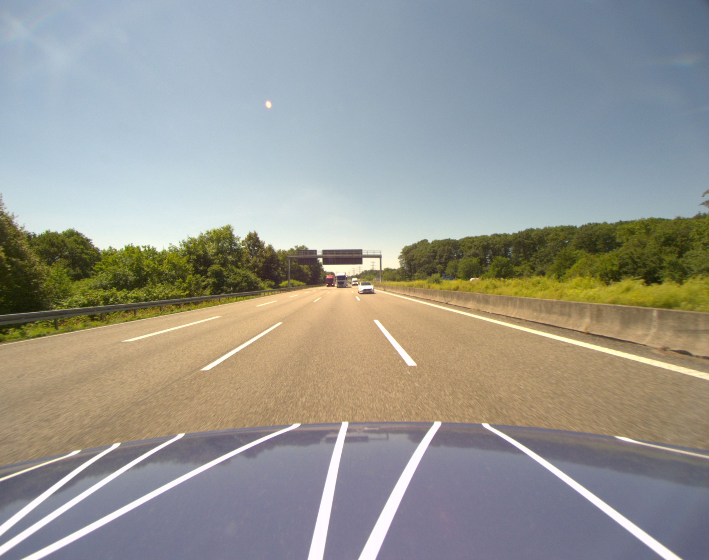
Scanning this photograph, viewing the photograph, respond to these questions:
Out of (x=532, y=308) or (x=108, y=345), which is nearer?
(x=108, y=345)

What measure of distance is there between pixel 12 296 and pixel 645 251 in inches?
2686

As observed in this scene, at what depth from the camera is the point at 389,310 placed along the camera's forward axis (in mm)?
14902

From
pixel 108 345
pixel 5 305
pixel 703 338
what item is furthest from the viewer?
pixel 5 305

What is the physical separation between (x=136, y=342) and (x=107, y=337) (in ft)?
6.47

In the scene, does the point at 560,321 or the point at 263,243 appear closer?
the point at 560,321

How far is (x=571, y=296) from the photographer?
366 inches

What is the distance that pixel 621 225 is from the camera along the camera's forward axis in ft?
221

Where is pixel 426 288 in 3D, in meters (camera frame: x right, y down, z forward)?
(5.66, 0.70, 21.83)

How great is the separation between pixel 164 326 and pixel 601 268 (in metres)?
59.2

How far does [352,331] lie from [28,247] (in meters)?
18.2

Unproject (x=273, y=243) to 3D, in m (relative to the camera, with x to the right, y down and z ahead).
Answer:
(-17.38, -7.61, 57.18)

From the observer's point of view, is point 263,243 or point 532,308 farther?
point 263,243

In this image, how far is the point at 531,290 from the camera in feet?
39.9

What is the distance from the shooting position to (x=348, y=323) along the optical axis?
35.4ft

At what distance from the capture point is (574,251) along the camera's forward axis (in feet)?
214

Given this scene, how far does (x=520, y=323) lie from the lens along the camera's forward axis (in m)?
9.59

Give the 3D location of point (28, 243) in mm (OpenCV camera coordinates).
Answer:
(-17247, -1924, 13869)

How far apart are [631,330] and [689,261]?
45554 millimetres

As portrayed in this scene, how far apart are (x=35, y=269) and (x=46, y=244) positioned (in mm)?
88448

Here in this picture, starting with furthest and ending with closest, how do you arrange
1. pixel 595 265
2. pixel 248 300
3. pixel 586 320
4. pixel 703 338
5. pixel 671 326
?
pixel 595 265 → pixel 248 300 → pixel 586 320 → pixel 671 326 → pixel 703 338

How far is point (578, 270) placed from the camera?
173 feet

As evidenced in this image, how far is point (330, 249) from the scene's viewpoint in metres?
63.5
